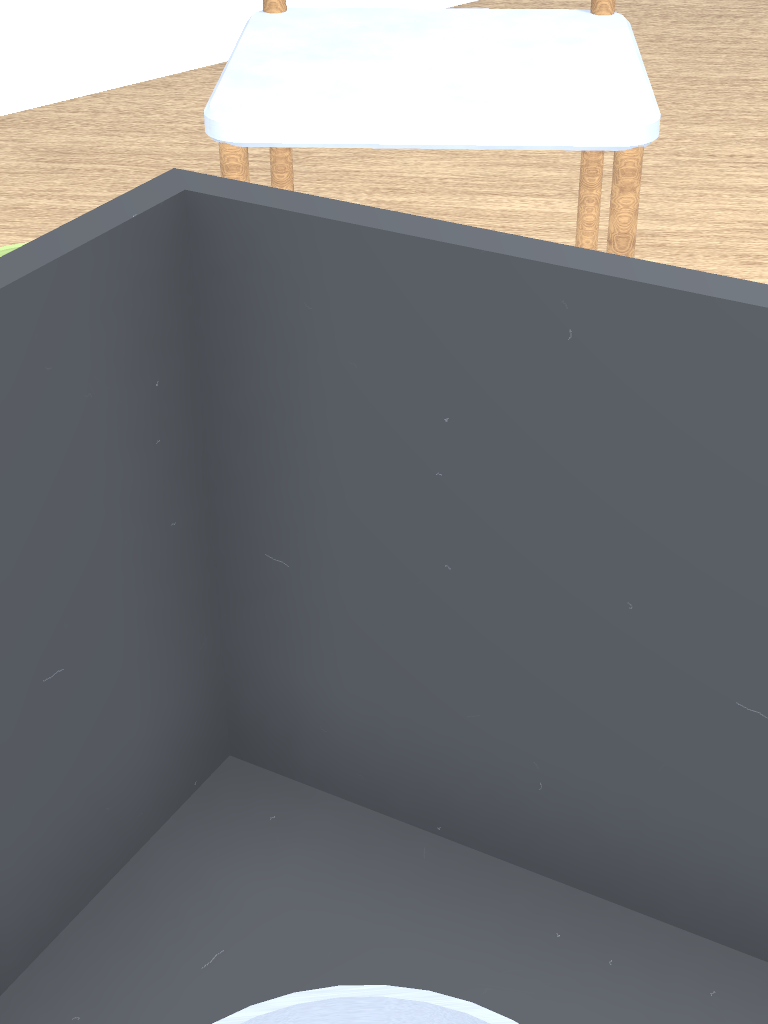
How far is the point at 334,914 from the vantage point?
0.379 m

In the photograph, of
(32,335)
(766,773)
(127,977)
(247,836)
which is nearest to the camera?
(32,335)

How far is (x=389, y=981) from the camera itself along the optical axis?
361mm

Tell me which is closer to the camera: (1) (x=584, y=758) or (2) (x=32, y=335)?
(2) (x=32, y=335)

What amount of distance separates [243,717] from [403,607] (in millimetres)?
74

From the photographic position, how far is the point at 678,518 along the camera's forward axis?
31.7 centimetres

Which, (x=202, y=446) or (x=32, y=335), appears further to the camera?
(x=202, y=446)

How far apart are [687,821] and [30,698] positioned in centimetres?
15.4

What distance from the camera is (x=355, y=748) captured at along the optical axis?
1.318ft

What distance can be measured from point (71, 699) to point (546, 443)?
12.5 cm

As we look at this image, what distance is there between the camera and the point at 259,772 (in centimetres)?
42.3

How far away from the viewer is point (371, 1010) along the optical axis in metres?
0.314

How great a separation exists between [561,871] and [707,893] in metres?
0.039

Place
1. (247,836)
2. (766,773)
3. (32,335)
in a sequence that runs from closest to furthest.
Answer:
(32,335), (766,773), (247,836)

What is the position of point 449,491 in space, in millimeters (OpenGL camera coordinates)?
(15, 5, -344)

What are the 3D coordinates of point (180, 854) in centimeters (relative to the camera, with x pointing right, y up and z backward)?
(-5.3, -9.0, -39.7)

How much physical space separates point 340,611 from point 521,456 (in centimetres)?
7.5

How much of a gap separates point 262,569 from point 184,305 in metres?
0.073

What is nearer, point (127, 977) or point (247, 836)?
point (127, 977)

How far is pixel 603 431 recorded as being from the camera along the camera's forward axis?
12.46 inches

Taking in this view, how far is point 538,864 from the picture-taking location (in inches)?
15.29

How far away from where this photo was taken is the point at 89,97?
3.017 metres

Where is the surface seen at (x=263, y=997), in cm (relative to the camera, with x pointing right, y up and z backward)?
(-2.8, -11.4, -35.7)
